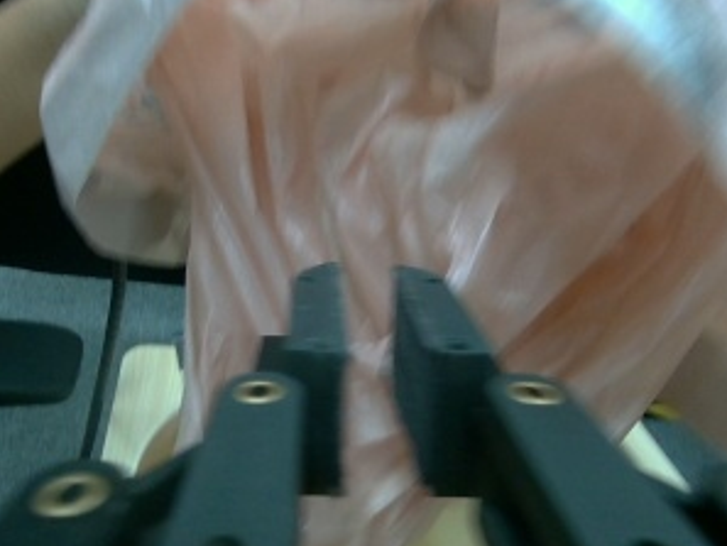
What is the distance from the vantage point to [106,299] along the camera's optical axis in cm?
146.2

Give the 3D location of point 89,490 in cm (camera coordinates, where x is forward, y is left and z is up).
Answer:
(5.5, 3.0, -2.4)

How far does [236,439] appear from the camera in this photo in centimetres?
6.1

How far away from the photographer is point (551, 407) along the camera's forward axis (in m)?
0.070

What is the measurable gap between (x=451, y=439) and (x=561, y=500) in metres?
0.024

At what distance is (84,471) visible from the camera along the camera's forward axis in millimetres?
58

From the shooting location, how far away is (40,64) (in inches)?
11.34

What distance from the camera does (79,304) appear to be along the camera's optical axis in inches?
56.11

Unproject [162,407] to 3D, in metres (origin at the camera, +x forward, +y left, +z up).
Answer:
(0.510, 0.198, -0.133)

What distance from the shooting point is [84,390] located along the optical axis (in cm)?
120.2

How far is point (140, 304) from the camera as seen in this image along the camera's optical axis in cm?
139.7

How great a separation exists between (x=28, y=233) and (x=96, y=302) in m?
0.327

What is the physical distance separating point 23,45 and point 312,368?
31.0 cm

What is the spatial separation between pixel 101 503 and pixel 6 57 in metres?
0.327

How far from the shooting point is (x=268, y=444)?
0.061m

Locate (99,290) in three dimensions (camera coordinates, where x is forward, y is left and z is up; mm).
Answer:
(1489, 771, -50)

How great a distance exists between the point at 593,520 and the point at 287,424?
3.4 cm

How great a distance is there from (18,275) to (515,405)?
1.715 metres
